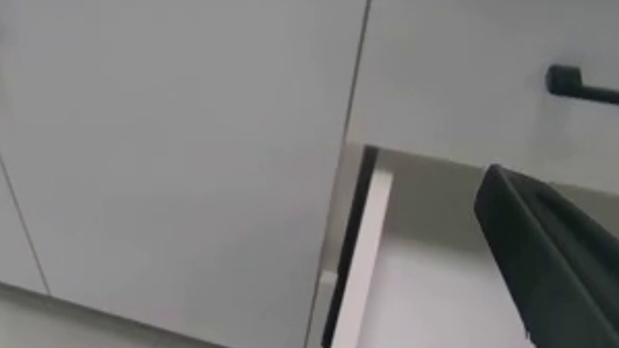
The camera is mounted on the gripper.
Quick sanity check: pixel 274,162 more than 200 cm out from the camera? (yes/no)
no
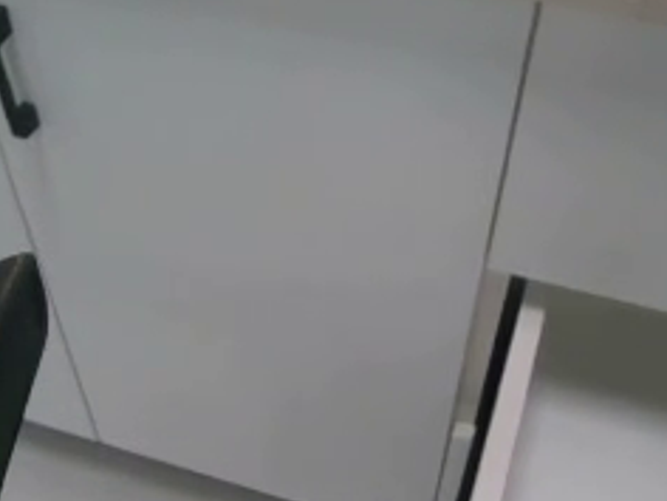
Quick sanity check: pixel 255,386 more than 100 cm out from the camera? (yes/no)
no
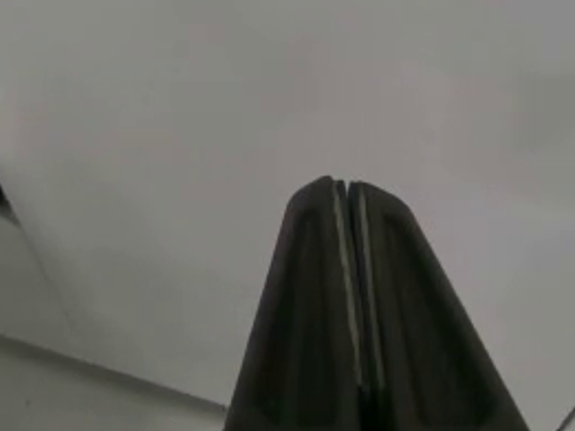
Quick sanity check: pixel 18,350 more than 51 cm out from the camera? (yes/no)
yes
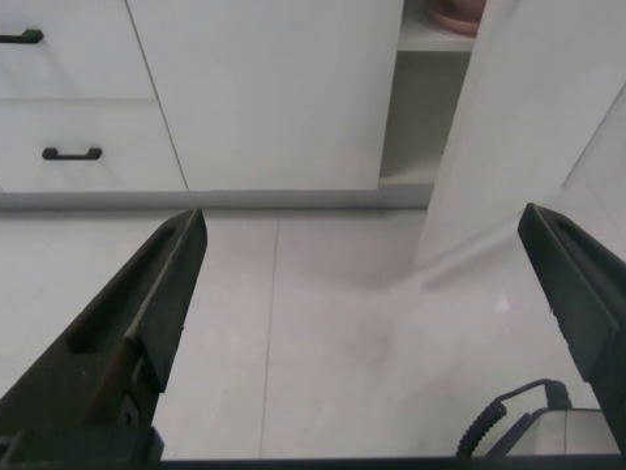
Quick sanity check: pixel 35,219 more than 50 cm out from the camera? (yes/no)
yes
